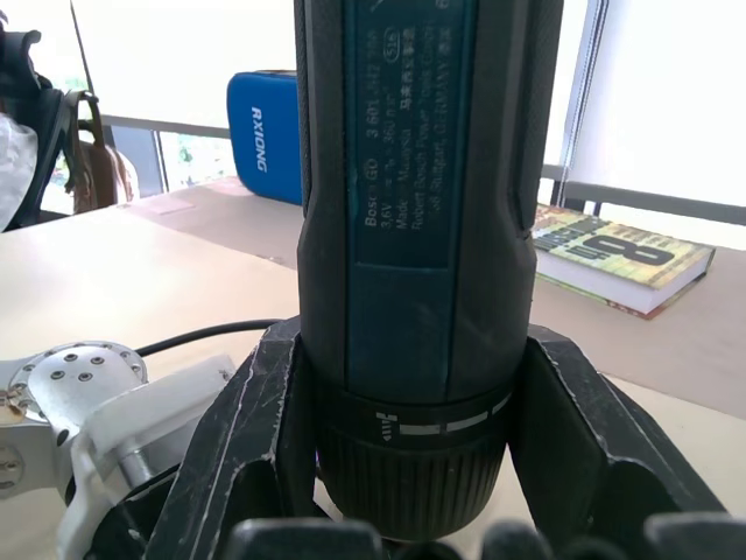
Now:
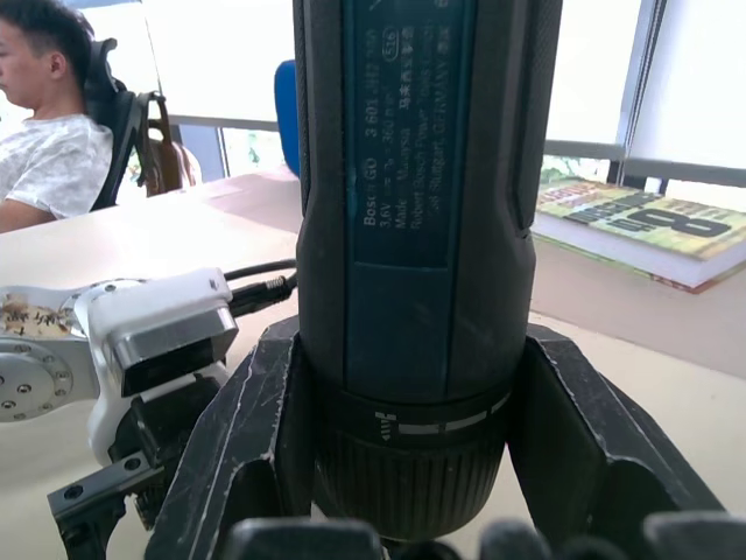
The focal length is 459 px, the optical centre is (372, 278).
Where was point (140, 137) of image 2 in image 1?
[69, 139]
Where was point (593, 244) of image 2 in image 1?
[554, 270]
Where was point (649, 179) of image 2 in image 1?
[588, 202]
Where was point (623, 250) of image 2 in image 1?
[581, 276]
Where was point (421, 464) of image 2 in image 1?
on the gripper
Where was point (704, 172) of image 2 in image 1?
[637, 194]
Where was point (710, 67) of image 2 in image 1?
[641, 99]
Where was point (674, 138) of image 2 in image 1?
[611, 162]
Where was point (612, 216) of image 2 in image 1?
[569, 242]
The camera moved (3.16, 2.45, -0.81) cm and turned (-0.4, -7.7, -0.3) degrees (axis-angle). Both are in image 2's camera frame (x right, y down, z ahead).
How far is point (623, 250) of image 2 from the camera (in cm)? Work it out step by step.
In image 1: (581, 276)
Lens distortion: small
Without the rotation = (581, 276) rotated by (0.4, 7.7, 0.3) degrees = (661, 274)
Parallax in x = 661 − 623 = 38 px
Pixels from centre = 661 − 372 = 289 px
Depth = (focal length × move right − pixels from centre × move ahead) ÷ parallax = (459 × 3.16 − 289 × (-0.81)) ÷ 38 = (1450.44 − (-234.09)) ÷ 38 = 1684.53 ÷ 38 = 44.3 cm
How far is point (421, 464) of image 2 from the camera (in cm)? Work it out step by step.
In image 1: it moves with the camera, so can't triangulate
Estimated depth ≈ 7.4 cm
